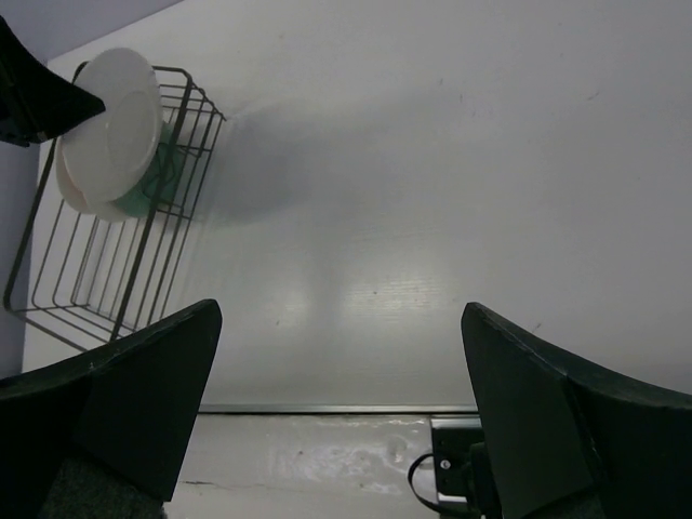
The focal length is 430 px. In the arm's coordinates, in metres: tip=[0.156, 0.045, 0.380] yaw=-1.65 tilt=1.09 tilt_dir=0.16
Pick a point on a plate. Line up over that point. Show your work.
Plate: pixel (109, 150)
Where the gripper would land: (482, 324)
Error right in the picture ≈ -0.332 m
Error up in the picture ≈ 0.171 m
Picture right, in the arm's axes = (cos(yaw), sin(yaw)) = (cos(-1.65), sin(-1.65)) = (-0.079, -0.997)
Picture up, in the arm's axes = (-sin(yaw), cos(yaw)) = (0.997, -0.079)
Move = error right · picture right + error up · picture up = -0.332 · (-0.079, -0.997) + 0.171 · (0.997, -0.079) = (0.197, 0.317) m
New position = tip + move = (0.156, 0.045) + (0.197, 0.317) = (0.353, 0.362) m
Length of the move = √(0.197² + 0.317²) = 0.373 m
Lined up before moving (within 0.02 m)? 0.373 ≥ 0.02, so no
